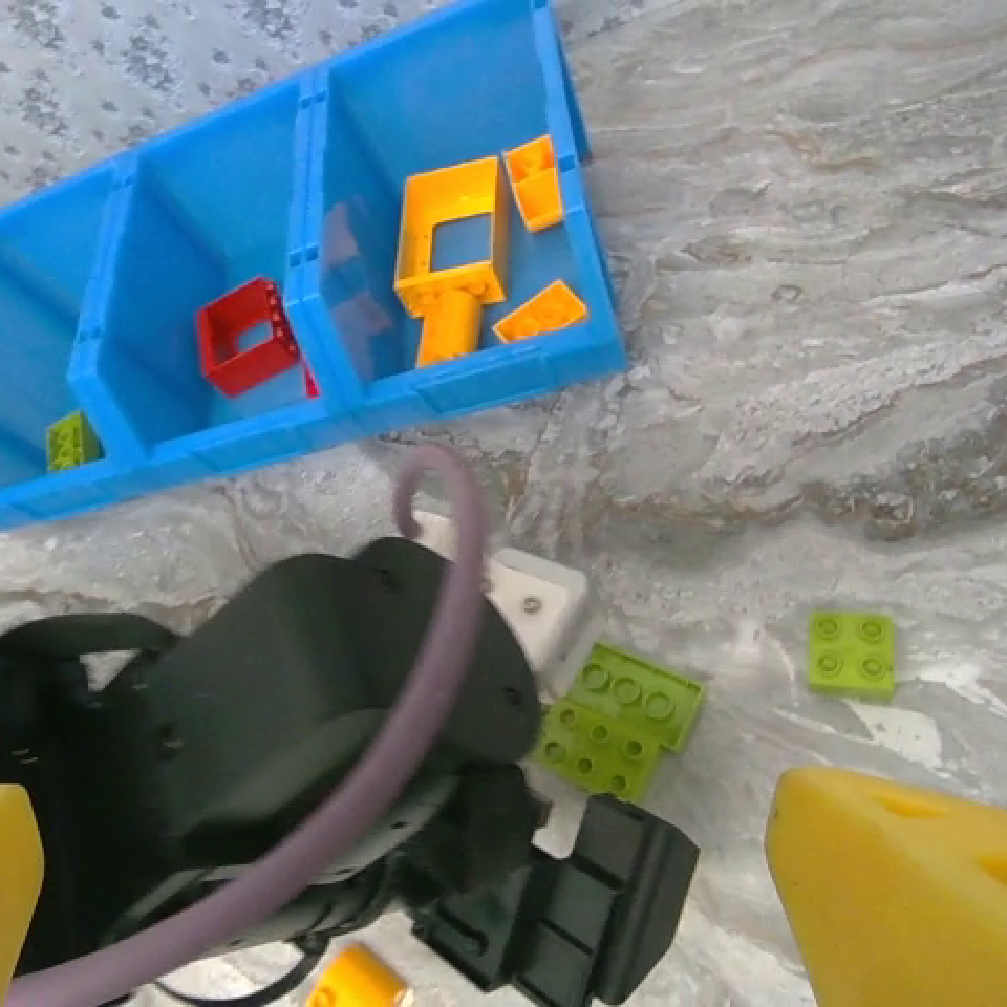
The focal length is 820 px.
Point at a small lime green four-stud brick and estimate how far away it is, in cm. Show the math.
Pixel: (852, 647)
Edges: (848, 696), (855, 610)
Size in the image = √((855 - 848)² + (696 - 610)²) = 86 px
Physical size ≈ 3.6 cm
Depth = focal length × physical size / size in the image = 820 × 3.6 / 86 = 34.3 cm
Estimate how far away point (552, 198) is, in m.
0.508
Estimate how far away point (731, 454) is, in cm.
41.6
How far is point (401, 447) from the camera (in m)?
0.506
